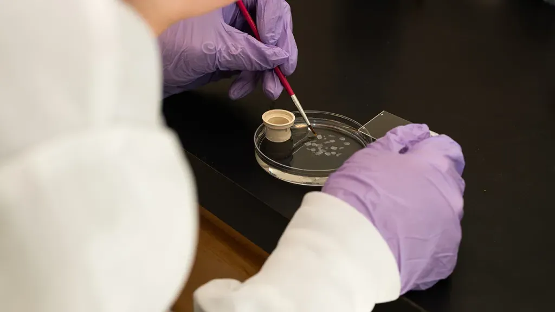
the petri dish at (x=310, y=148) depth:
28 inches
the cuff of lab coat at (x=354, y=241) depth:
20 inches
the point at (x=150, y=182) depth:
16 inches
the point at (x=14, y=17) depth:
14 inches
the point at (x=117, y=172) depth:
15 inches
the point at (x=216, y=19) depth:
29 inches
